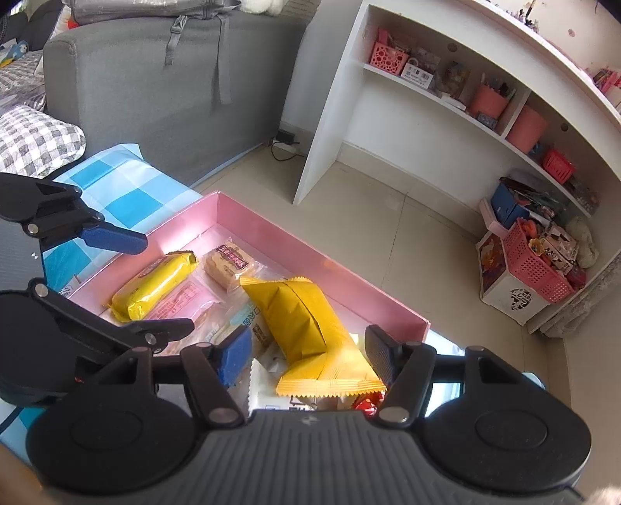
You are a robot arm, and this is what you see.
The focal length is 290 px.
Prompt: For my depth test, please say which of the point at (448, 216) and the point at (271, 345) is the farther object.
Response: The point at (448, 216).

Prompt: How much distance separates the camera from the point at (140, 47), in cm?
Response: 32 centimeters.

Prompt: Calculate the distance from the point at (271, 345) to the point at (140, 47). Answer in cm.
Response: 51 centimeters.

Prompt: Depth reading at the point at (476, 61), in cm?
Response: 65 centimeters.

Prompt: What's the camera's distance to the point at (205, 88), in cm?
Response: 55 centimeters.

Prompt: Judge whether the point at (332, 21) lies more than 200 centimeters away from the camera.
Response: No.

